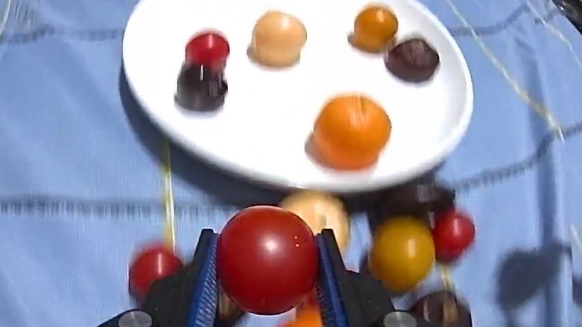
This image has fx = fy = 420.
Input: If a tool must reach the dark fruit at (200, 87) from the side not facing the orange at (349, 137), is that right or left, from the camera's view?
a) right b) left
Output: b
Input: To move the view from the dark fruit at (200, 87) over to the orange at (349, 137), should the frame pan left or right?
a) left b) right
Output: b
